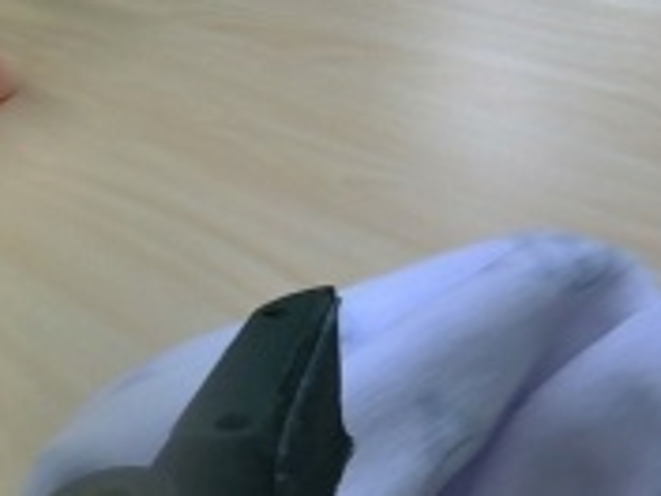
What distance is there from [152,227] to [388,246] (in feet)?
0.340

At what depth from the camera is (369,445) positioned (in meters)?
0.190

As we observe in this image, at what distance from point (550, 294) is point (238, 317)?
13.1cm

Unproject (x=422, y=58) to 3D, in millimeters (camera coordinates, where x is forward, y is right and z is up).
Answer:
(392, 45, 90)

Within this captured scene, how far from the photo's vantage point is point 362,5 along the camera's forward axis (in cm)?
44.1

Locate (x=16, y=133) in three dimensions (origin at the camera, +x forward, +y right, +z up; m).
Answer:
(0.430, -0.150, 0.055)

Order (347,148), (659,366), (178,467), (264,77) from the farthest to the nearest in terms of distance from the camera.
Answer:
(264,77) > (347,148) > (659,366) > (178,467)

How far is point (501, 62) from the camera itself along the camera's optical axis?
1.227ft

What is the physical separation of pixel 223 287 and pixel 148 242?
0.048 metres

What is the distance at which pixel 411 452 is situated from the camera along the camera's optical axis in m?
0.189

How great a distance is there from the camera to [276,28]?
1.465 feet

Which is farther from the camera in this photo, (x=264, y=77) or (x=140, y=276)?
(x=264, y=77)

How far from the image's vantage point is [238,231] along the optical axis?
0.333m

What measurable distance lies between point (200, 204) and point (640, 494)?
222 mm

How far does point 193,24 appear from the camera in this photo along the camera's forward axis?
47.0cm

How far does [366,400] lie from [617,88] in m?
0.212

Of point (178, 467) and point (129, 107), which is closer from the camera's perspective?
point (178, 467)

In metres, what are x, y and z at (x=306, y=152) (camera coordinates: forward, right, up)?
(0.360, -0.009, 0.041)

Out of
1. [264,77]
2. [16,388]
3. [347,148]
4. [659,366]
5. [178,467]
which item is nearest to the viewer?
[178,467]

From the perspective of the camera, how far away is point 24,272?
0.349 metres

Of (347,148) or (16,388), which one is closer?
(16,388)

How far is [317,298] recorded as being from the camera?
0.320 feet

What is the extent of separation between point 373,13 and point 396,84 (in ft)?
0.232
